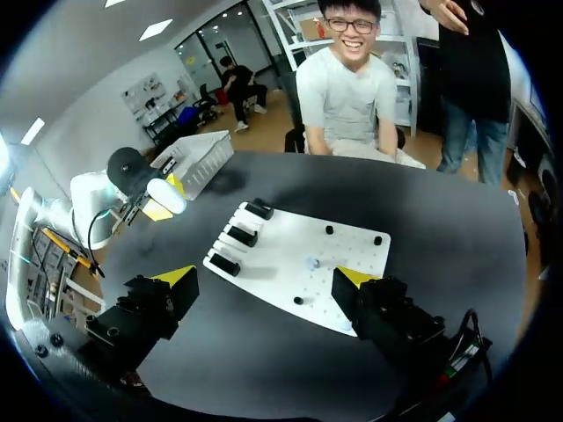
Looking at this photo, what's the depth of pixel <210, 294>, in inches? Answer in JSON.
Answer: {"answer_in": 11}
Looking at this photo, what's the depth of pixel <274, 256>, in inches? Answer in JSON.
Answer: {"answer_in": 12}
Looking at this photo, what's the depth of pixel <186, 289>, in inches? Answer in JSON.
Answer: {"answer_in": 3}
